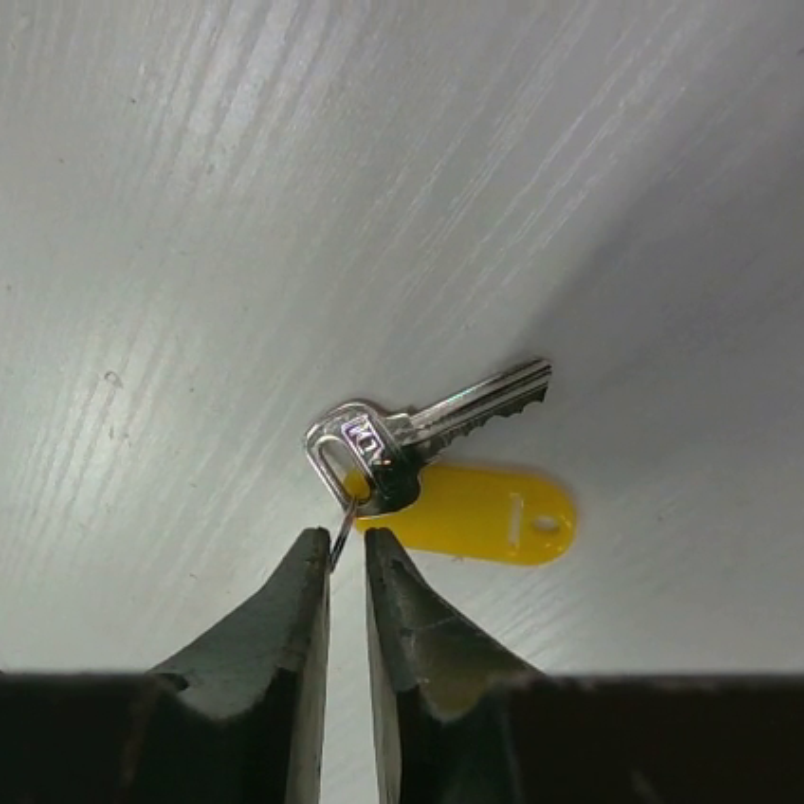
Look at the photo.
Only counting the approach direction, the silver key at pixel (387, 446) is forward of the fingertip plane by 1.4 centimeters.
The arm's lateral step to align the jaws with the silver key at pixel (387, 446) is 0.8 centimeters right.
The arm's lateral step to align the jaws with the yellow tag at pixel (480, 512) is 2.7 centimeters right.
